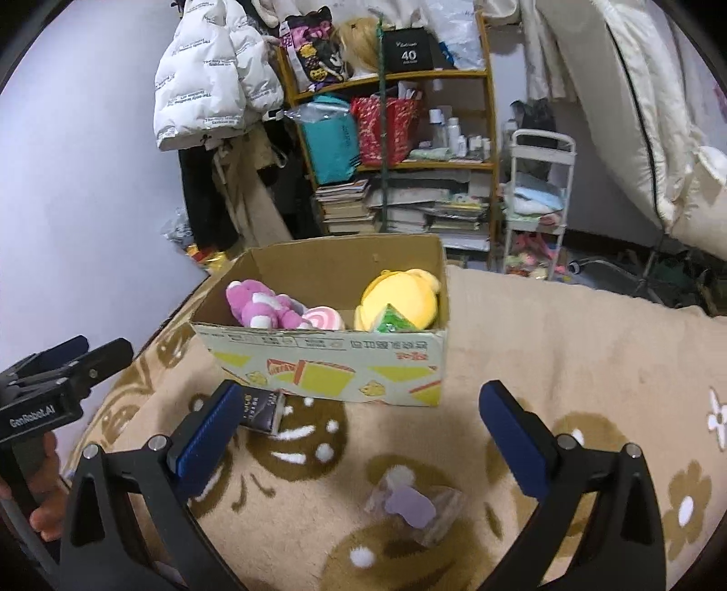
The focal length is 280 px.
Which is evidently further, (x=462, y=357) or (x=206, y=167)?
(x=206, y=167)

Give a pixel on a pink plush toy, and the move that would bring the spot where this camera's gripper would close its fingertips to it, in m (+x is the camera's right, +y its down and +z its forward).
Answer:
(264, 307), offset (-0.094, -0.031, 0.126)

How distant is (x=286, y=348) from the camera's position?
0.751ft

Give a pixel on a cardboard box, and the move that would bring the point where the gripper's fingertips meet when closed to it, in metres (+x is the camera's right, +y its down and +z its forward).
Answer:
(327, 364), offset (-0.031, 0.017, 0.106)

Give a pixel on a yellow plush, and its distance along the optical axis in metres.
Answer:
(402,298), 0.300 metres

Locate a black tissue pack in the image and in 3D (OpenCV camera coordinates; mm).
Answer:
(262, 412), at (-105, 116, 266)

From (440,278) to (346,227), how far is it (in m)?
0.886

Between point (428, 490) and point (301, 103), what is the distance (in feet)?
3.660

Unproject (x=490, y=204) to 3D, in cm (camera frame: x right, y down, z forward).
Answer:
(46.7, -35.6, 90.8)

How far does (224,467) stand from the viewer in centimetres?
24.1

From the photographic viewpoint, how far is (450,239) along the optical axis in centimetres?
102.4

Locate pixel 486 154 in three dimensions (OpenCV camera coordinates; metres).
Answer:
(0.426, -0.506, 0.801)

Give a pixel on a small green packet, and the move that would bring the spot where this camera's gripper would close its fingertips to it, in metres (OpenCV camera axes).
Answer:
(393, 321), offset (0.028, -0.019, 0.128)

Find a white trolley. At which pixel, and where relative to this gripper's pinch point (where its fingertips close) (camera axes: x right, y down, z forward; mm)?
(536, 200), offset (527, -343, 562)

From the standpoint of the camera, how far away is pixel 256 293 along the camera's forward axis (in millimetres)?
277

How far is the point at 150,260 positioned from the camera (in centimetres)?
96.0

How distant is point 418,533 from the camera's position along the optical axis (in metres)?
0.174

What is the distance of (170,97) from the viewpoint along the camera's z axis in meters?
0.496

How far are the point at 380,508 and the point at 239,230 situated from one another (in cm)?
113.0

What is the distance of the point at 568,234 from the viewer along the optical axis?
103.3 centimetres

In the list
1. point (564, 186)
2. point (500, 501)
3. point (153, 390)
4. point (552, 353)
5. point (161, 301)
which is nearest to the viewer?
point (500, 501)

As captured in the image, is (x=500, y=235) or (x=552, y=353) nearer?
(x=552, y=353)

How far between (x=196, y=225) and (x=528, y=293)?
1116mm
